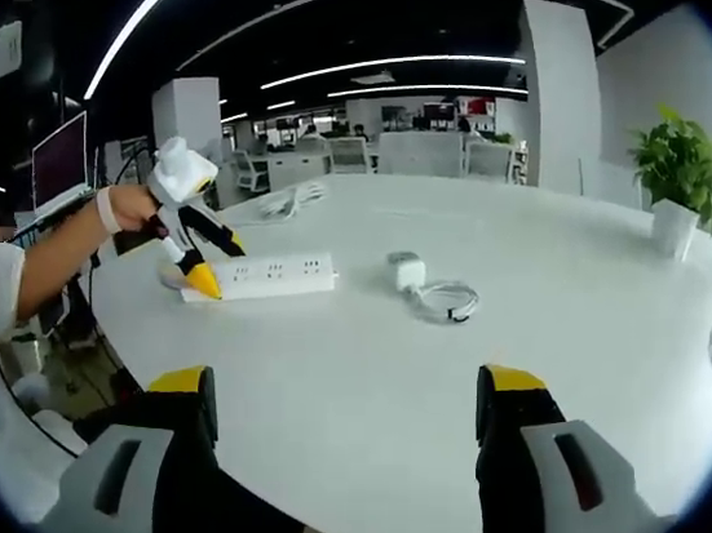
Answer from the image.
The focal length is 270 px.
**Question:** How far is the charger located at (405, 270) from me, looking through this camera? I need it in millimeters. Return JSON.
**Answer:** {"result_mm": 309}

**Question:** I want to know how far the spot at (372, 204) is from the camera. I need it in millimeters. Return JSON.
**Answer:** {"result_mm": 700}

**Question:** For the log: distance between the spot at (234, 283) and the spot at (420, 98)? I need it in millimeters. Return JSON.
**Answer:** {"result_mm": 5435}

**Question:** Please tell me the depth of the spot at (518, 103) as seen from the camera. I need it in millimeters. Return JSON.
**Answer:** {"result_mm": 3943}

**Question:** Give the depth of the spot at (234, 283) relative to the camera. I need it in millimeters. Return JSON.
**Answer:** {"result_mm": 316}

